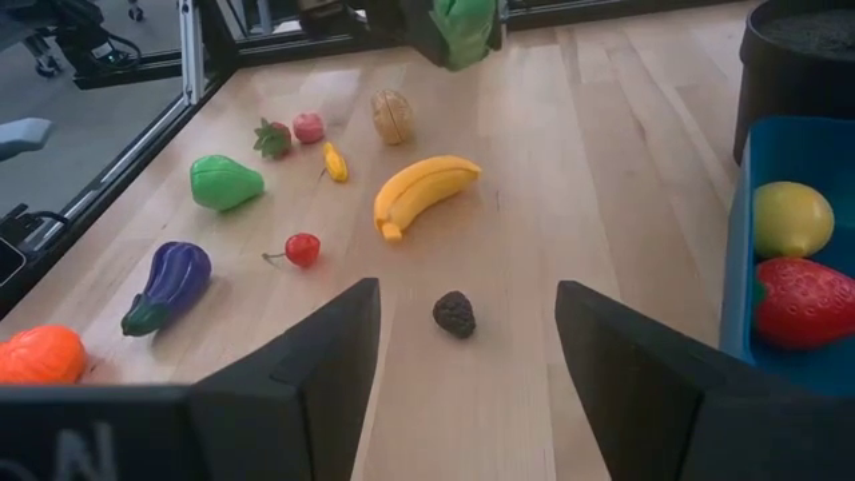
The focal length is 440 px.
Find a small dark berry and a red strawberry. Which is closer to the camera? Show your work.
Small dark berry: pixel (452, 307), depth: about 25.8 cm
Red strawberry: pixel (806, 307), depth: about 20.0 cm
Comparison: 20.0 < 25.8
Closer to the camera: red strawberry
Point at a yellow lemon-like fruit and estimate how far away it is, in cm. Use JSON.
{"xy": [794, 215], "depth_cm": 23.4}
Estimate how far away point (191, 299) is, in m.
0.31
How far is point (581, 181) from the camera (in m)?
0.35
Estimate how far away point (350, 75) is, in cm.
57.8
